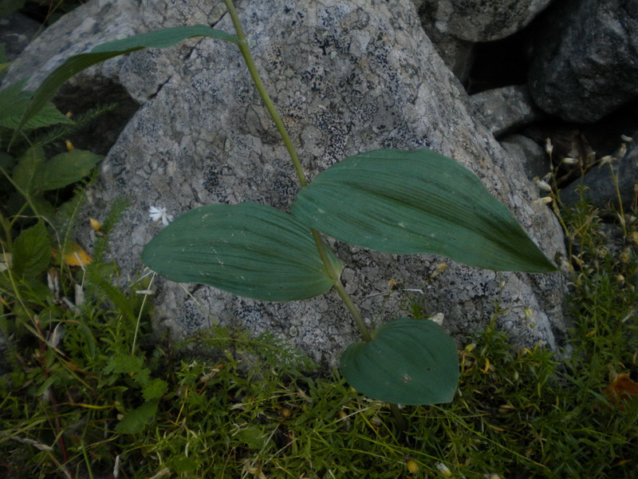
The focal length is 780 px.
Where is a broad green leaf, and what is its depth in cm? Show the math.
Location: (418, 211)
Opposite edges: (305, 188), (554, 267)
Size in the image = sqrt((554 - 305)**2 + (267 - 188)**2) = 261 px
Real size ~ 10.9 cm
Depth = focal length * real size / size in the image = 780 * 10.9 / 261 = 32.6 cm
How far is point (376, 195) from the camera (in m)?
0.33
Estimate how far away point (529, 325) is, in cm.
41.3
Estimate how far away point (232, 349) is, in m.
0.43
